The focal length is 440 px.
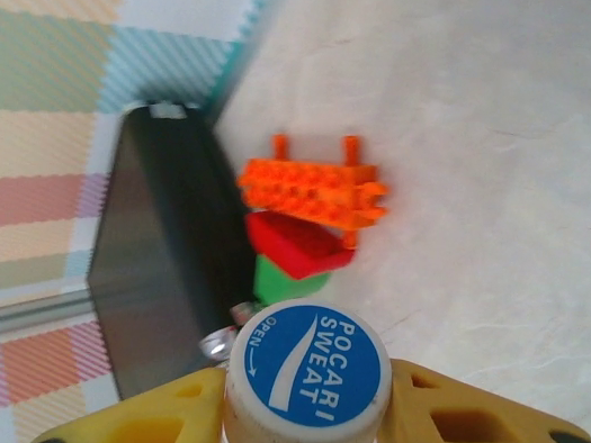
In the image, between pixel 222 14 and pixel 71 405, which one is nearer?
pixel 222 14

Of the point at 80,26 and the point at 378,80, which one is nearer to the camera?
the point at 378,80

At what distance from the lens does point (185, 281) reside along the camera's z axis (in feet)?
0.90

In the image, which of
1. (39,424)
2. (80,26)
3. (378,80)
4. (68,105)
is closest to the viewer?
(378,80)

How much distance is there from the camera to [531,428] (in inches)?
2.48

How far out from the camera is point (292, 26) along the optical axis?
0.26 metres

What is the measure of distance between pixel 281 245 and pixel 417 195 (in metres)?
0.08

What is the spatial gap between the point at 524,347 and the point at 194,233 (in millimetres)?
197

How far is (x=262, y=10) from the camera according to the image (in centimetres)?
30.8

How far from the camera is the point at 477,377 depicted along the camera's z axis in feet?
0.64

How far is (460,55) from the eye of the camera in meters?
0.18

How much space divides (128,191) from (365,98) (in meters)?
0.21

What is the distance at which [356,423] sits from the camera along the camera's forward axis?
72 mm

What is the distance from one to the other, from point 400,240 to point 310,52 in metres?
0.12

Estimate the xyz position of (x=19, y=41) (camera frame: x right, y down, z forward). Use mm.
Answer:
(-169, -111, 270)

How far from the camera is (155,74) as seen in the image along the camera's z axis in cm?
33.7

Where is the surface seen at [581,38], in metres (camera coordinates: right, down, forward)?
(0.095, -0.061, 0.145)

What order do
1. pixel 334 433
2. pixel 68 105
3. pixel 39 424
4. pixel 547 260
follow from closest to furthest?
1. pixel 334 433
2. pixel 547 260
3. pixel 68 105
4. pixel 39 424

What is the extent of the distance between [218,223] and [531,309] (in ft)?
0.64

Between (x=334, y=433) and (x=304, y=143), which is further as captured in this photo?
(x=304, y=143)

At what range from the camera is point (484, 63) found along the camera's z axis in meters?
0.17

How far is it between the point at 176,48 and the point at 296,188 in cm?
15.8

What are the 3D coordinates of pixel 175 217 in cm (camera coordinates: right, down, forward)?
(-7.9, -0.3, 29.1)
